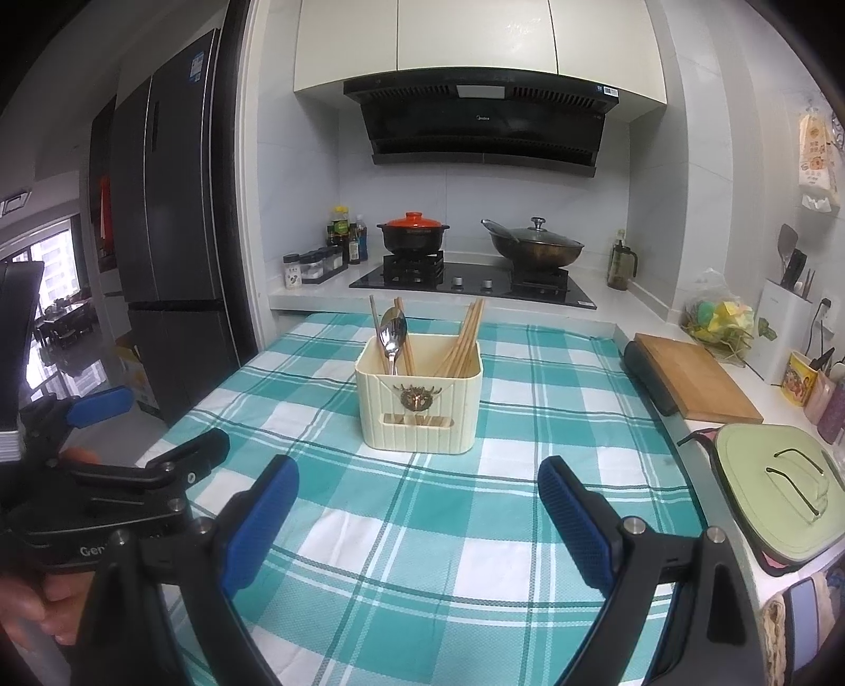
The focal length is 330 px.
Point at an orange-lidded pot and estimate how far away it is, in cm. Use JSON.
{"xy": [413, 238], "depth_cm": 98.7}
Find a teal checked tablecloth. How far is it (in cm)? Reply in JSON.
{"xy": [423, 528], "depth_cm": 32.7}
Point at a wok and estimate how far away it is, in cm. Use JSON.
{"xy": [534, 248], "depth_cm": 86.0}
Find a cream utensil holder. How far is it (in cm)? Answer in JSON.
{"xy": [420, 404], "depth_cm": 39.2}
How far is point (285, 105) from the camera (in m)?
0.756
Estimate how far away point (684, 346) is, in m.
0.558
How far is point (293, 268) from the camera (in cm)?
93.6
